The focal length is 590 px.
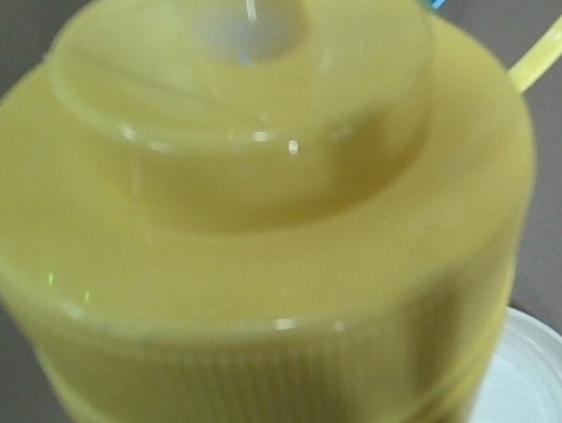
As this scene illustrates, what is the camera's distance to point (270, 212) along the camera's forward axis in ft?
0.281

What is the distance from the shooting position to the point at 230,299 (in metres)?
0.073

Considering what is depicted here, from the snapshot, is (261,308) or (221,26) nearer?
(261,308)

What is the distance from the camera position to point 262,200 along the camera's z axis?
85 millimetres

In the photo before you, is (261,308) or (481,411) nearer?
(261,308)

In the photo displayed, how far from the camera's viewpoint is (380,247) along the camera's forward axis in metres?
0.091

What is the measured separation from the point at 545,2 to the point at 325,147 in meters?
0.276

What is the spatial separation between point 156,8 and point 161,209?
2.15 inches

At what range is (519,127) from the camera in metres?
0.338

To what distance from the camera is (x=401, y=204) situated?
3.93 inches

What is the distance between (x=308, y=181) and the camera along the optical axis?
9.0 centimetres

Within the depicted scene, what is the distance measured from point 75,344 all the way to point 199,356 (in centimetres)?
1.5

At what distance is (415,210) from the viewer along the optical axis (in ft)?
0.327

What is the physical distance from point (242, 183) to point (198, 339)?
0.079 feet

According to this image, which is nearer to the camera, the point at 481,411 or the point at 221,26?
the point at 221,26

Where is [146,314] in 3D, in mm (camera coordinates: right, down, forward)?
(-15, 12, 71)

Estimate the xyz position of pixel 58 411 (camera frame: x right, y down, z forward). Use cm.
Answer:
(-11.7, 10.7, 33.5)
